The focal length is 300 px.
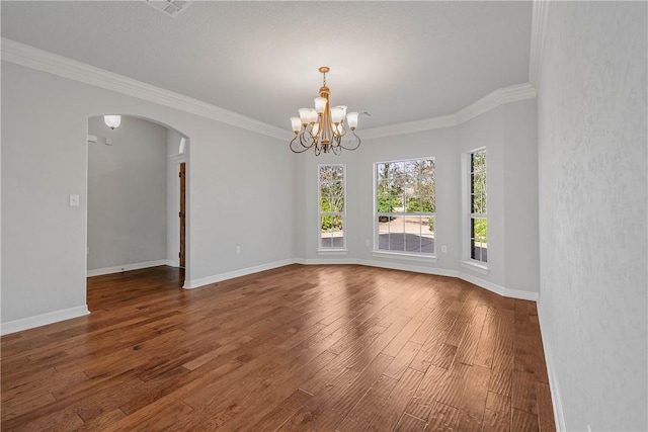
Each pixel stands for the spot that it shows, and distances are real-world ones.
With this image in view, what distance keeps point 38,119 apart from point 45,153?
0.34m

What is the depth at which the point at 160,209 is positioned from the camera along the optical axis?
6.40 metres

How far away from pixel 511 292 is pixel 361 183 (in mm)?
3243

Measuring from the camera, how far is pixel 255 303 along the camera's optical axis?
3732 millimetres

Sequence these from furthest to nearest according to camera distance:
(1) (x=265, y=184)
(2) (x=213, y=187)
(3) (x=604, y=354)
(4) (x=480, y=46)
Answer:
1. (1) (x=265, y=184)
2. (2) (x=213, y=187)
3. (4) (x=480, y=46)
4. (3) (x=604, y=354)

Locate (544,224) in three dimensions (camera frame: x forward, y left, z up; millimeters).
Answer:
(2588, -1924, -71)

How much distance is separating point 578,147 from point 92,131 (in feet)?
22.0

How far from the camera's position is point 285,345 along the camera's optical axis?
2.57m

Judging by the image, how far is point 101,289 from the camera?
172 inches

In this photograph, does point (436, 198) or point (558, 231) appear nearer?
point (558, 231)

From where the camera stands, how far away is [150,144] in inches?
243

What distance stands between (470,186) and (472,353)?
10.6 feet

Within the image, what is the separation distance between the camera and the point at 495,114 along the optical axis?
417 centimetres

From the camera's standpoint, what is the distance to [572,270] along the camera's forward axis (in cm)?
124

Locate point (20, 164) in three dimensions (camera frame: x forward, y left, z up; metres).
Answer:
(2.95, 3.02, 0.51)

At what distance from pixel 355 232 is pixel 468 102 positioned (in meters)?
3.08

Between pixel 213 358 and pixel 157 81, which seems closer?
pixel 213 358

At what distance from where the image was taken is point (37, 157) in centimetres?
305

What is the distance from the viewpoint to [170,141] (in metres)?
6.38

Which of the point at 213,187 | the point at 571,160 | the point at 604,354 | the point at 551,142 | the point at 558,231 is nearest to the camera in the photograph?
the point at 604,354

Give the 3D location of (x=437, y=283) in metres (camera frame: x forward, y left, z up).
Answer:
(4.65, -1.79, -1.07)

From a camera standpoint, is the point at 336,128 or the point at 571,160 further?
the point at 336,128

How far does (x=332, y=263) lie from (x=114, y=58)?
4.77 meters
